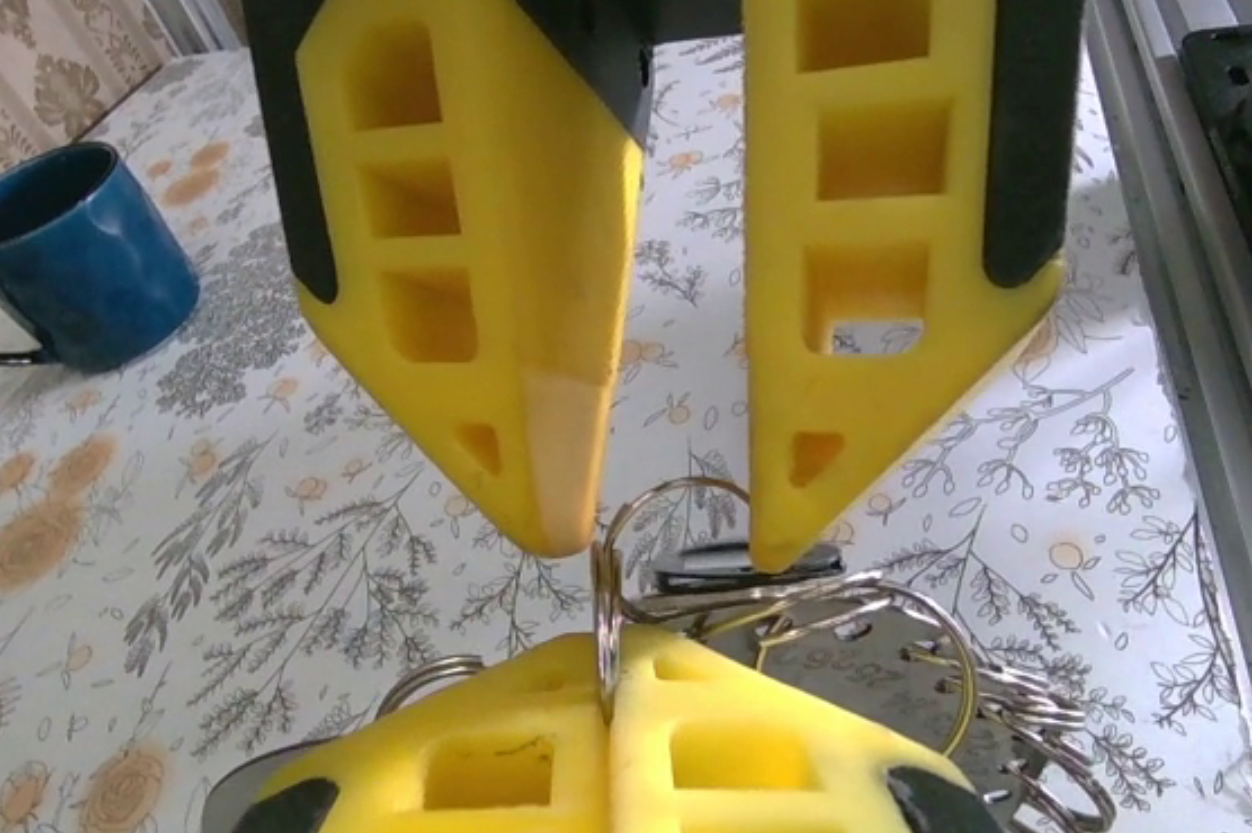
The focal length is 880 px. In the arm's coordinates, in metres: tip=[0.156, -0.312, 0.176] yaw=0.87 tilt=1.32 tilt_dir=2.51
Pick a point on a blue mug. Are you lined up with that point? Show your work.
Blue mug: at (59, 239)
Where the gripper would land if it went straight down: below the picture
Gap right in the picture ≈ -0.269 m
Gap up in the picture ≈ 0.280 m
Picture right, in the arm's axes = (cos(yaw), sin(yaw)) = (cos(0.87), sin(0.87)) = (0.645, 0.764)
Picture up, in the arm's axes = (-sin(yaw), cos(yaw)) = (-0.764, 0.645)
Move = gap right × picture right + gap up × picture up = -0.269 × (0.645, 0.764) + 0.280 × (-0.764, 0.645) = (-0.387, -0.025) m
New position = tip + move = (0.156, -0.312) + (-0.387, -0.025) = (-0.231, -0.337) m
Distance to move = √((-0.387)² + (-0.025)²) = 0.388 m
Lined up (within 0.02 m)? 0.388 ≥ 0.02, so no
